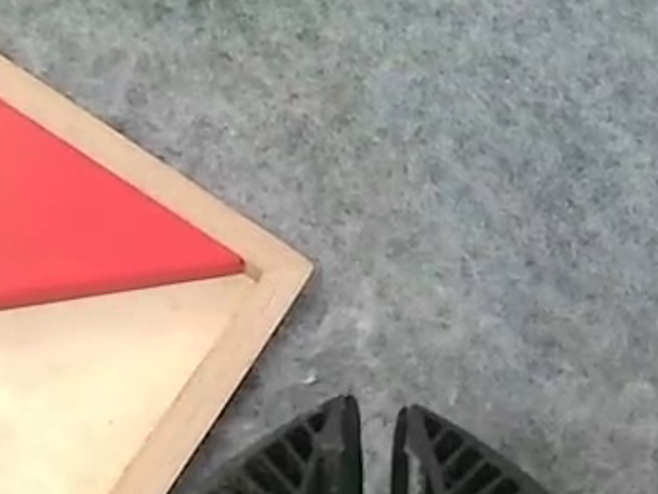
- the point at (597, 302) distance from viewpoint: 9.3 inches
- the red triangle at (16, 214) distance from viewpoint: 7.9 inches
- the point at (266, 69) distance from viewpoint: 9.3 inches
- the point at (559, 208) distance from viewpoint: 9.6 inches
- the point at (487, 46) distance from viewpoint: 10.2 inches
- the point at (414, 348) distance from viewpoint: 8.6 inches
